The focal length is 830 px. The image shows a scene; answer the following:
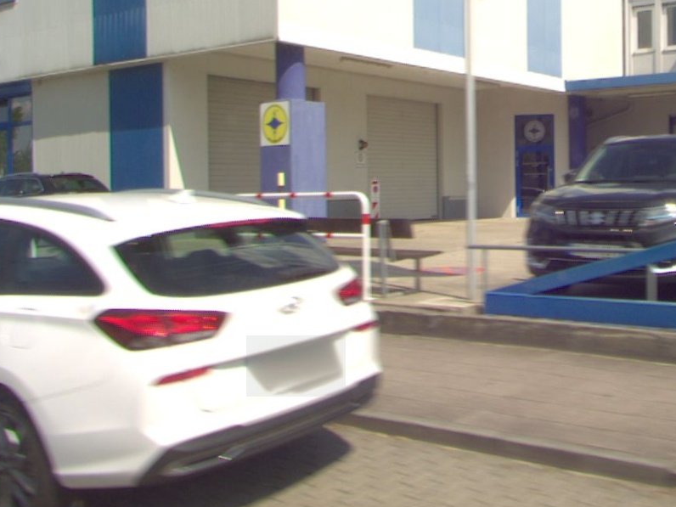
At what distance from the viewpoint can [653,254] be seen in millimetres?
6098

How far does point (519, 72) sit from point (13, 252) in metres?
19.3

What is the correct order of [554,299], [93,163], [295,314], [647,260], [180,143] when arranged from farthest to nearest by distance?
1. [93,163]
2. [180,143]
3. [554,299]
4. [647,260]
5. [295,314]

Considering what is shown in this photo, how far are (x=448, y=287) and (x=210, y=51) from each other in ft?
32.6

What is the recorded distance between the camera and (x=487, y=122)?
87.1ft

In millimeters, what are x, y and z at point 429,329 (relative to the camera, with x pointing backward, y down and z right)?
(-7332, 634, 806)

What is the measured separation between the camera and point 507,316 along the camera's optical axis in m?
7.02

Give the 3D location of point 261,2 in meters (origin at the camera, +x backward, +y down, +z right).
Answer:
(-16.22, -4.63, -1.43)

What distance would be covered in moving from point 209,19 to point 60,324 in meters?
14.2

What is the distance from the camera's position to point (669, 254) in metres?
6.02

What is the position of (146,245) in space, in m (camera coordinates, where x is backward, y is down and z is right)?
(-4.05, -0.05, -0.84)

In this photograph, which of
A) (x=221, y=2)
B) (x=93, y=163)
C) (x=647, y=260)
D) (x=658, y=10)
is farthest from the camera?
(x=658, y=10)

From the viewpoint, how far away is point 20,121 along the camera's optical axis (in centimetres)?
2617

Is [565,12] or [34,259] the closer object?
[34,259]

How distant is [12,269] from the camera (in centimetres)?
451

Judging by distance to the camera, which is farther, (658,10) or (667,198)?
(658,10)

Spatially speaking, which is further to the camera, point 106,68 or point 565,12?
point 565,12

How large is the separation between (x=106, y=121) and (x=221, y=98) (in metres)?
2.68

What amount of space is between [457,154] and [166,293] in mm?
23205

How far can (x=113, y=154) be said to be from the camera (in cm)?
2046

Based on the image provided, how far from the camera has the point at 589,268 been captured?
645cm

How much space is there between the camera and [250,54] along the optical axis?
65.0ft

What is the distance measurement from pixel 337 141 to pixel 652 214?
16.0 metres
